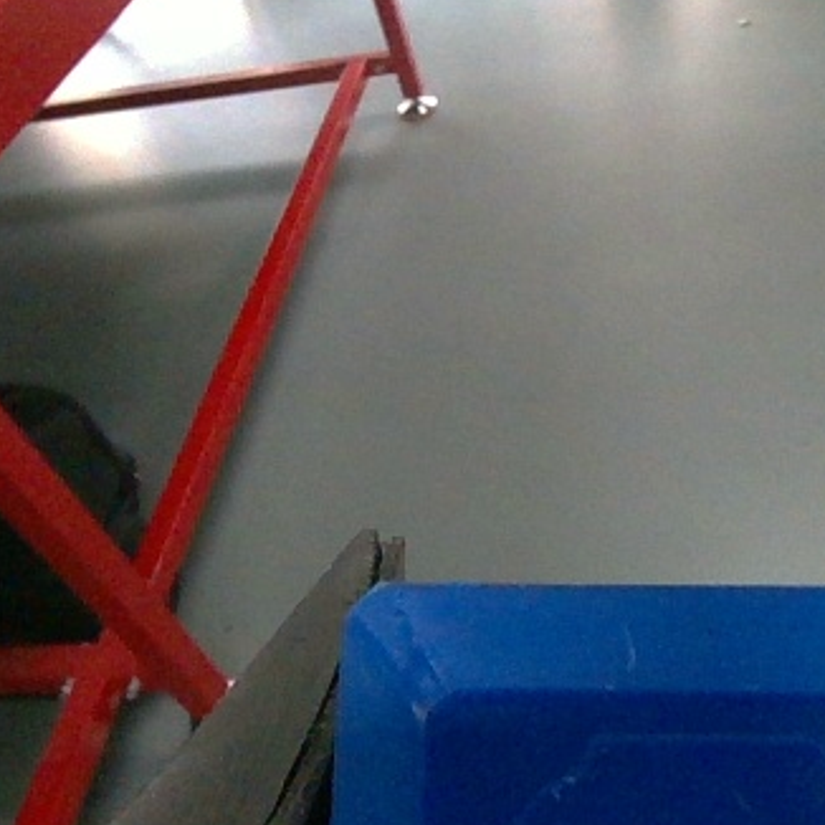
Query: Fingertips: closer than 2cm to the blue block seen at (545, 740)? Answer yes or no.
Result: no
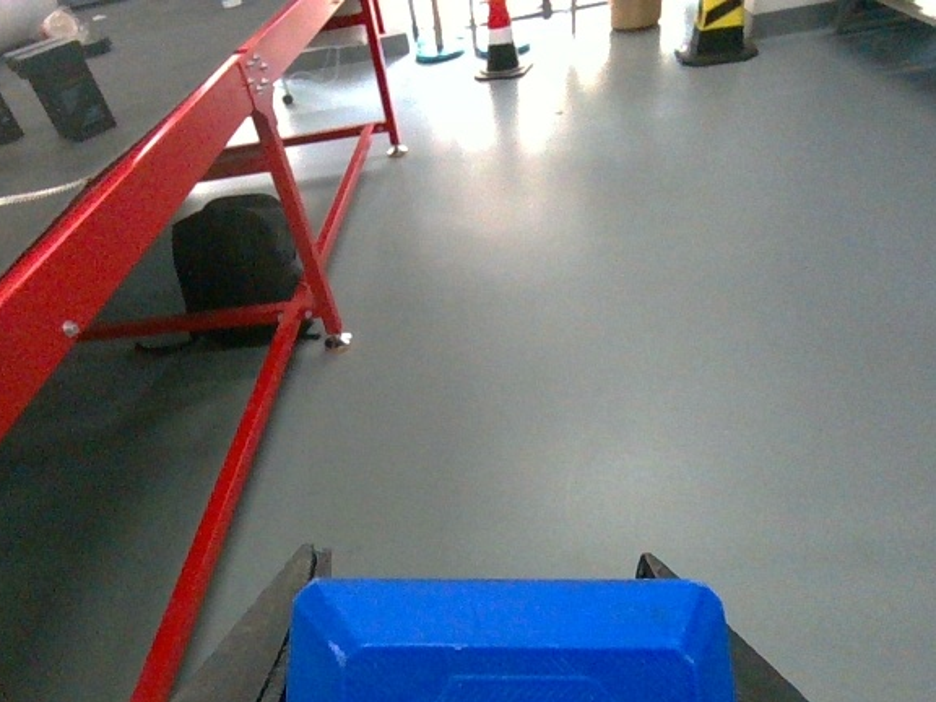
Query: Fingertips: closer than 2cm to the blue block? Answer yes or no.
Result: no
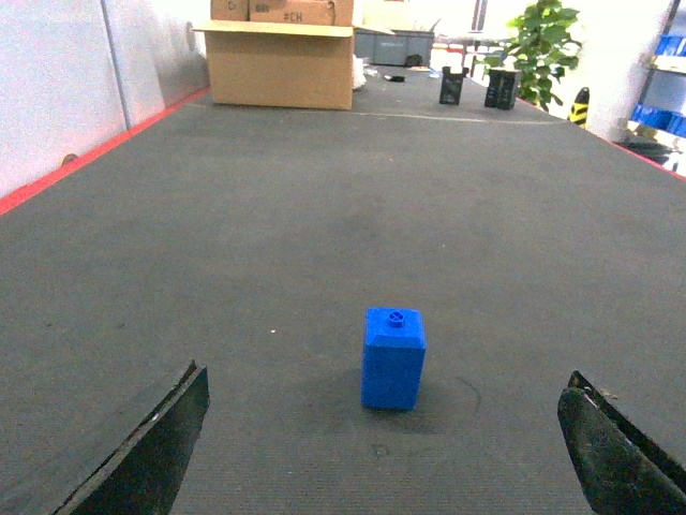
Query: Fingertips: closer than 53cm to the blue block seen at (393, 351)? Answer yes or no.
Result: yes
